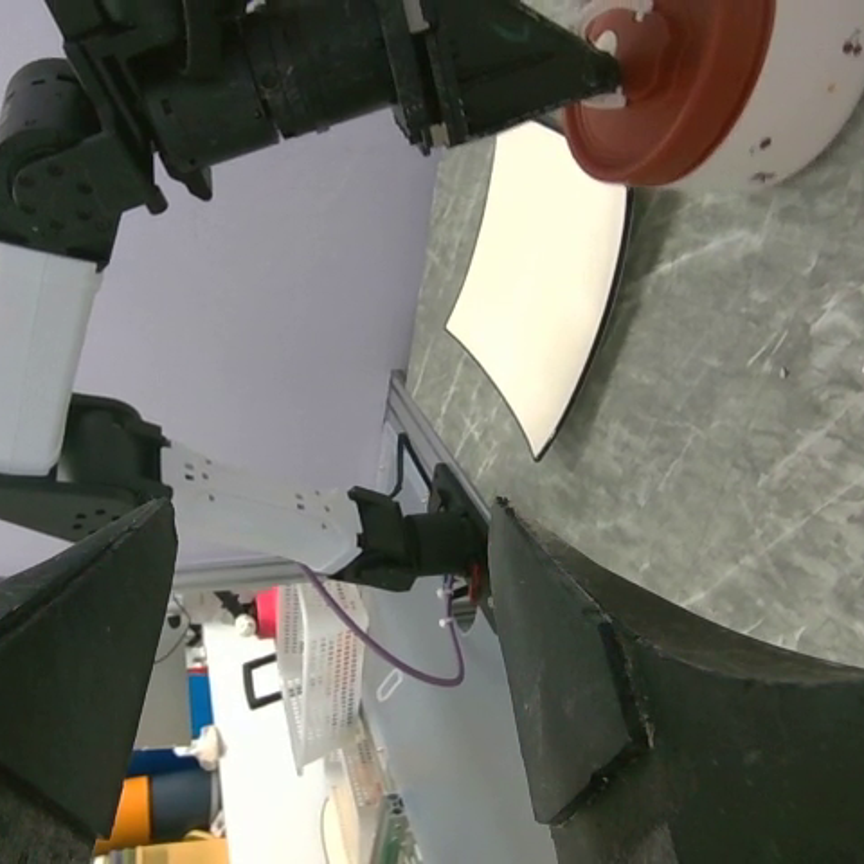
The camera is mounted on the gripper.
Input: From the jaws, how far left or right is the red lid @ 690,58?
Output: To be in line with the red lid @ 690,58, the fingertips should slide 5.6 inches to the right.
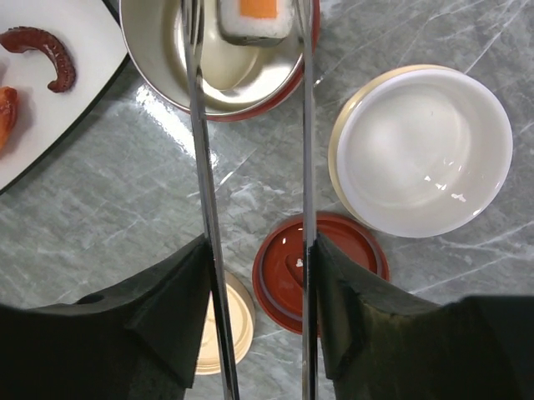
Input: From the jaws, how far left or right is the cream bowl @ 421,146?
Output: To be in line with the cream bowl @ 421,146, the fingertips should slide 4.6 inches to the right.
